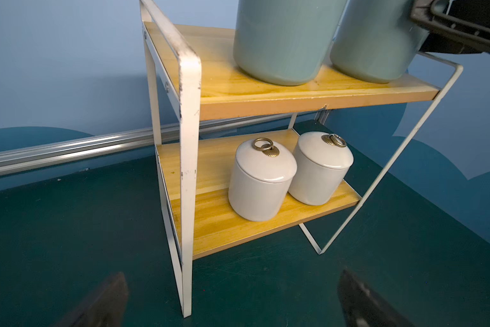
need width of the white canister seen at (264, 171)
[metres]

0.067

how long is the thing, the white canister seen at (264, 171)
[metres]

0.095

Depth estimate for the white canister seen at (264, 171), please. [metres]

0.231

